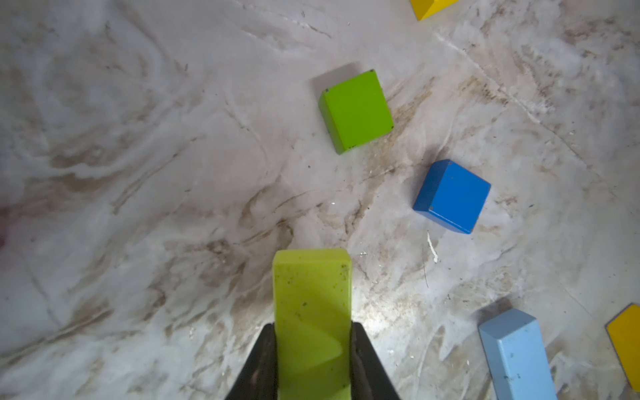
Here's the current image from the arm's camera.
The camera's distance to the lime-green brick at [312, 294] comes out to 8.4 centimeters.
Along the camera's viewing axis, the dark blue cube at [452, 196] is 12.3 centimeters out.
Between the spot at [325, 387] and the spot at [582, 88], the one closer to the camera is the spot at [325, 387].
Of the spot at [170, 34] and the spot at [325, 256], the camera is farther from the spot at [170, 34].
In this photo, of the spot at [443, 93] and the green cube at [357, 111], the one closer to the camera is the green cube at [357, 111].
